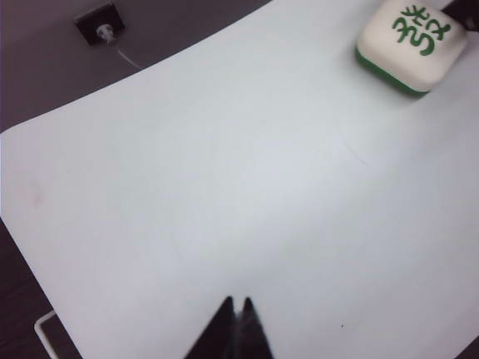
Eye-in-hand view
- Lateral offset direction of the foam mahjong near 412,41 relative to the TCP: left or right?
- right
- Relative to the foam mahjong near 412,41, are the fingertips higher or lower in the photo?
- lower
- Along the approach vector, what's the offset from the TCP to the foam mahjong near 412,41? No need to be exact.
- ~14 in
